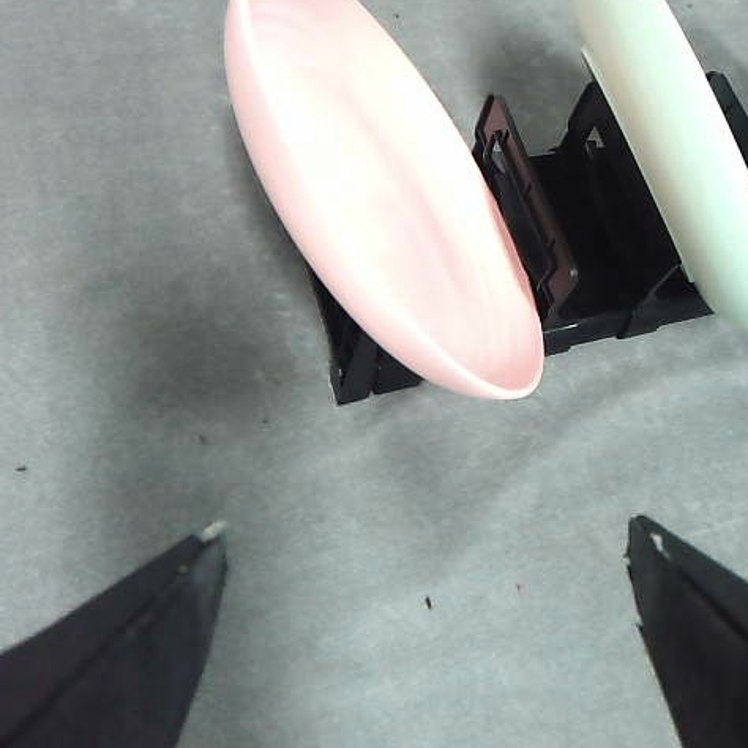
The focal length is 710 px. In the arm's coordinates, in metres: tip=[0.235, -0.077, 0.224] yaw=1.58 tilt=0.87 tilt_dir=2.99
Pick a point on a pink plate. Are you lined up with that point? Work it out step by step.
Pink plate: pixel (373, 180)
Where the gripper would land if lowered straight down: (340, 671)
Error right in the picture ≈ -0.004 m
Error up in the picture ≈ 0.179 m
Picture right, in the arm's axes = (cos(yaw), sin(yaw)) = (cos(1.58), sin(1.58)) = (-0.009, 1.000)
Picture up, in the arm's axes = (-sin(yaw), cos(yaw)) = (-1.000, -0.009)
Move = error right × picture right + error up × picture up = -0.004 × (-0.009, 1.000) + 0.179 × (-1.000, -0.009) = (-0.179, -0.006) m
Goal = tip + move = (0.235, -0.077) + (-0.179, -0.006) = (0.056, -0.083) m
Distance to move = √((-0.179)² + (-0.006)²) = 0.179 m
Lined up (within 0.02 m)? 0.179 ≥ 0.02, so no
